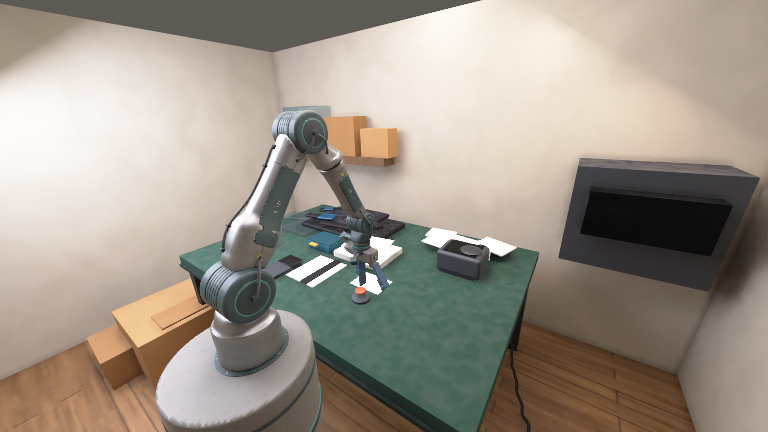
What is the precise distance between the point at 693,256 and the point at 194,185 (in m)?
3.42

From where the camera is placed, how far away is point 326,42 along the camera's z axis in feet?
8.01

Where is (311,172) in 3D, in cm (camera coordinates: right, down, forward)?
(-81.7, -49.0, 308.2)

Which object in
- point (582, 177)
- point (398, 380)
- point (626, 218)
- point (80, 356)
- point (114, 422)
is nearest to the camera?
point (398, 380)

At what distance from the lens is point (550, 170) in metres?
1.75

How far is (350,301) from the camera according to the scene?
4.192 feet

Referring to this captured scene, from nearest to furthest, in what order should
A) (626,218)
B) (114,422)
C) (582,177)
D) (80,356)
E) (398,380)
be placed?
(398,380), (626,218), (582,177), (114,422), (80,356)

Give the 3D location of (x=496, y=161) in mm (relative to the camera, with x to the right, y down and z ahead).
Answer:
(789, -382, 1918)

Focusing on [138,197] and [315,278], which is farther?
[138,197]

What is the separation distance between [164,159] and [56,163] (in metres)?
0.59

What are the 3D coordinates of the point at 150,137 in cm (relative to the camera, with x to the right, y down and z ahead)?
(-186.2, -62.6, 218.0)

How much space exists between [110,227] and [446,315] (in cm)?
254.3

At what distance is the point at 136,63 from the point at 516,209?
117.76 inches

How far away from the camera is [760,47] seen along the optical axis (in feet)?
3.83

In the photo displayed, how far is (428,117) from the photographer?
6.909 ft

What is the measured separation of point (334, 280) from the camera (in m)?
1.45

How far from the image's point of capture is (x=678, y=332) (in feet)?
5.31

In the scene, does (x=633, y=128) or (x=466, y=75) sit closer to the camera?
(x=633, y=128)

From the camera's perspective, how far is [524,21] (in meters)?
1.60

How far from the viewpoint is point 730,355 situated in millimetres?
1261

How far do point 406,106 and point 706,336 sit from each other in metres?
2.29

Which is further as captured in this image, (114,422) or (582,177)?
(114,422)

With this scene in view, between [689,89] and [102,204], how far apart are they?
3.66 metres
